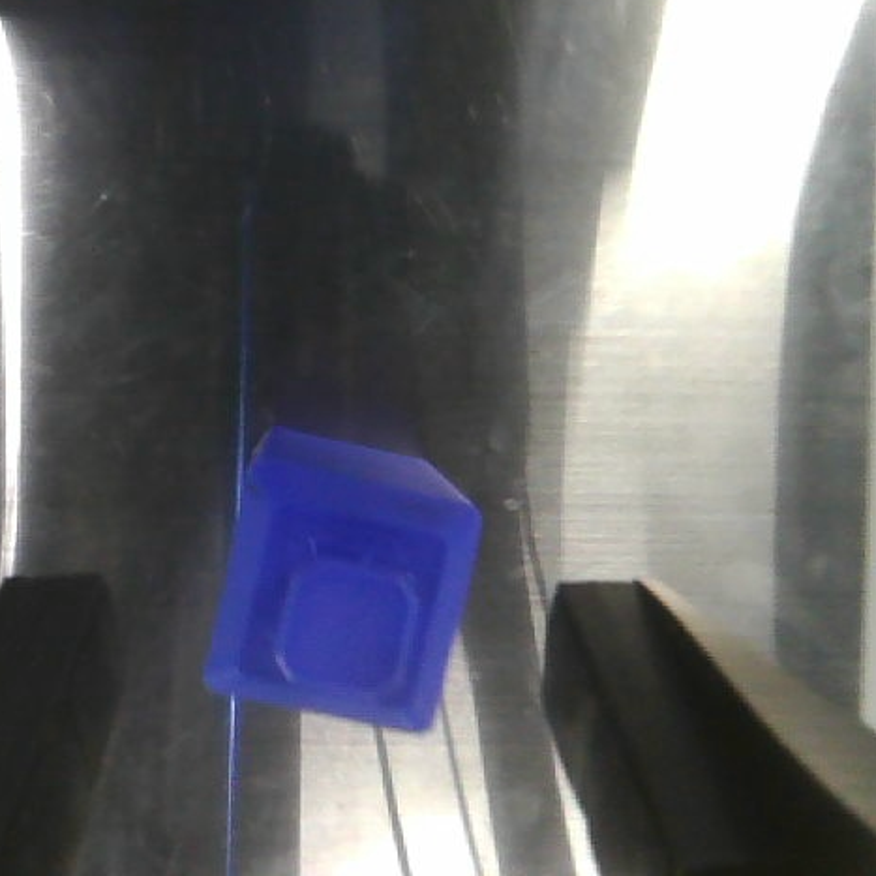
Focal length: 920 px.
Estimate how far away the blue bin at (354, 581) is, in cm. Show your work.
Real size ≈ 4.4 cm
Edge pixels: (231, 556), (462, 604)
Size in the image = √((462 - 231)² + (604 - 556)²) = 236 px
Depth = focal length · real size / size in the image = 920 · 4.4 / 236 = 17.2 cm
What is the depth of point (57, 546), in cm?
23.3
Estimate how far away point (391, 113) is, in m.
0.234
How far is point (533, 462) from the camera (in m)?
0.235
